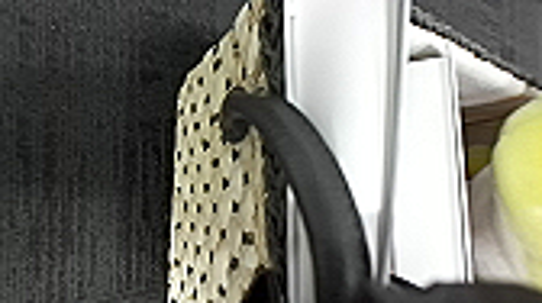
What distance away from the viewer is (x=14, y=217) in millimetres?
239

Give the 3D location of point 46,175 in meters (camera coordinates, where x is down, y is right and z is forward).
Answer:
(0.014, -0.193, 0.251)

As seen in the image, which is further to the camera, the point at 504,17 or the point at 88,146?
the point at 504,17

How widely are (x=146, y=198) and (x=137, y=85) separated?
0.378ft

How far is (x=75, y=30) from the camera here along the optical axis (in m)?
0.265

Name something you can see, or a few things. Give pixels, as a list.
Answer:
- cream lattice basket [214, 185]
- dark loop handle [298, 162]

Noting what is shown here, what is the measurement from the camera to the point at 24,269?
24.2 centimetres

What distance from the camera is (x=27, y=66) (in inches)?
9.67

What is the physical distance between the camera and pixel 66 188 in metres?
0.259

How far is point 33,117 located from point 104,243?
0.128 m

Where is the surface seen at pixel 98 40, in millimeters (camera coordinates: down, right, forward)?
(-114, -161, 275)

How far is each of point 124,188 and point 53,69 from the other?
12.3cm

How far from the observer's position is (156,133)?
0.301 meters

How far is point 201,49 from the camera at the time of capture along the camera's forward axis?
12.93 inches

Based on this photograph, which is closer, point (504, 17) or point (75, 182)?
point (75, 182)

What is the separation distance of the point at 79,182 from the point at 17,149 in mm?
52

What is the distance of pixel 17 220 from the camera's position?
0.240 metres

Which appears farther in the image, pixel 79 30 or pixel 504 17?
pixel 504 17
